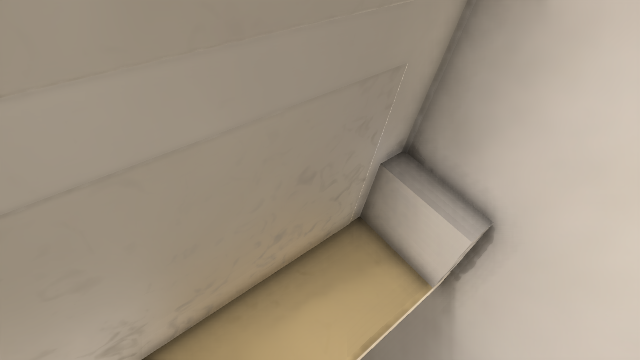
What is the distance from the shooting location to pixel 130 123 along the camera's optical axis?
0.204 metres

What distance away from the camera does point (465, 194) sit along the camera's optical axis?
18.34 inches

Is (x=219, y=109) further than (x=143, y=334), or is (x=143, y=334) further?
(x=143, y=334)

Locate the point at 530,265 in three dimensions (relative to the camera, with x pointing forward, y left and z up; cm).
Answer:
(43.5, -25.2, -10.2)

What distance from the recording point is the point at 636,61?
28.7 cm

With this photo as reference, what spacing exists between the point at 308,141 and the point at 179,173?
0.124 metres

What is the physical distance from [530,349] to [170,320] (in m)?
0.460

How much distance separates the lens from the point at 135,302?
32.0 cm

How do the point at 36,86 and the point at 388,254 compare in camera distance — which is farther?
the point at 388,254

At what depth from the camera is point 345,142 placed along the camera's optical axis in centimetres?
38.4

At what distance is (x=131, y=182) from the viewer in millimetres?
230

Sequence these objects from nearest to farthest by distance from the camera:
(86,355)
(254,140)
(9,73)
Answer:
(9,73) < (254,140) < (86,355)

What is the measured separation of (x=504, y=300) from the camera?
0.488 m

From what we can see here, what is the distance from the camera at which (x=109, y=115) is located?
19.3cm

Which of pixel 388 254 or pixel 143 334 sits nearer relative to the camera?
pixel 143 334

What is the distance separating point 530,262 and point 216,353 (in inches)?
15.07

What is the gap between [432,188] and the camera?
47.4 cm

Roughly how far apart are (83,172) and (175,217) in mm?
86

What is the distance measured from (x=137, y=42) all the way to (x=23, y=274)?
161 mm

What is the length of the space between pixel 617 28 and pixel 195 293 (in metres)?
0.447

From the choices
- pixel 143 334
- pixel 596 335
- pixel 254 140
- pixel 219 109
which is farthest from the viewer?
pixel 596 335

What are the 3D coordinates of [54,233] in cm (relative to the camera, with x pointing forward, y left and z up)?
(21.7, 15.8, -3.2)

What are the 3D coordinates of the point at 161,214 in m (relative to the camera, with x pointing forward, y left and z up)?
(0.268, 0.117, -0.025)
